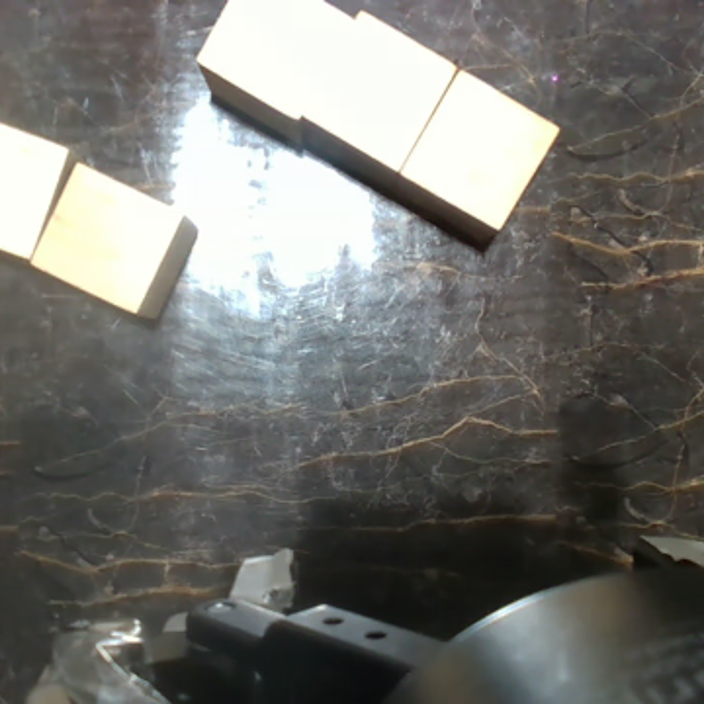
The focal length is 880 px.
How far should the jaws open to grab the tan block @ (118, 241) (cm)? roughly 6.3 cm
